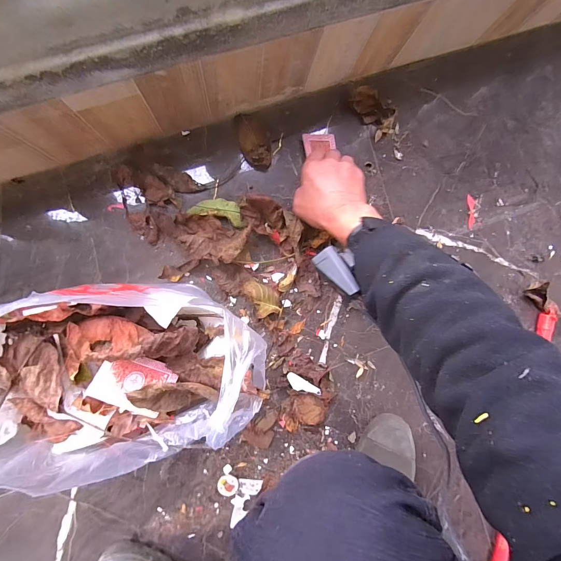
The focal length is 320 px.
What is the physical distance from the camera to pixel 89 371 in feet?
1.22

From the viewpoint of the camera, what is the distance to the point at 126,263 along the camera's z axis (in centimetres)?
49.4

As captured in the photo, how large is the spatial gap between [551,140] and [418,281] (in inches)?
19.46

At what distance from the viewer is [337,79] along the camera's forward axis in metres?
0.50

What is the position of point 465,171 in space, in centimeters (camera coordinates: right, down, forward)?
(31.8, -18.6, 55.1)

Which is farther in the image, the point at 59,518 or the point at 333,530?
the point at 59,518

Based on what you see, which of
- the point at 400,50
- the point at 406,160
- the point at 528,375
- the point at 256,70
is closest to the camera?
the point at 528,375

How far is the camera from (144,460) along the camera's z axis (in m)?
0.32

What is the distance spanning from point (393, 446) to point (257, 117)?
0.56 meters

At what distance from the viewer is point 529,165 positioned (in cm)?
56.3

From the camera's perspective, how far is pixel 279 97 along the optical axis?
19.59 inches

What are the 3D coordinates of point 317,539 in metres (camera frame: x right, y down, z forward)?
(0.022, 0.152, 0.184)

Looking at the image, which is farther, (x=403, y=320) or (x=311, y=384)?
(x=311, y=384)

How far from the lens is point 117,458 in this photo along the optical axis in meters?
0.30

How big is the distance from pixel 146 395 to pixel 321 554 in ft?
0.70

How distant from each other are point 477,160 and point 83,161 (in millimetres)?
634

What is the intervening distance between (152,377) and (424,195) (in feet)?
1.63

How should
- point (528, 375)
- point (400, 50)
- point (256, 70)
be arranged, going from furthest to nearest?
point (400, 50), point (256, 70), point (528, 375)

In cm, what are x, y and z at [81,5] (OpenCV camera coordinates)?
(-16.6, -22.9, 27.5)

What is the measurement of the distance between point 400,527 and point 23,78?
478mm

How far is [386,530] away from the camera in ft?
0.62

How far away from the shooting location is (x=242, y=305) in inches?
20.29

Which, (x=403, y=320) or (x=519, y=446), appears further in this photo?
(x=403, y=320)
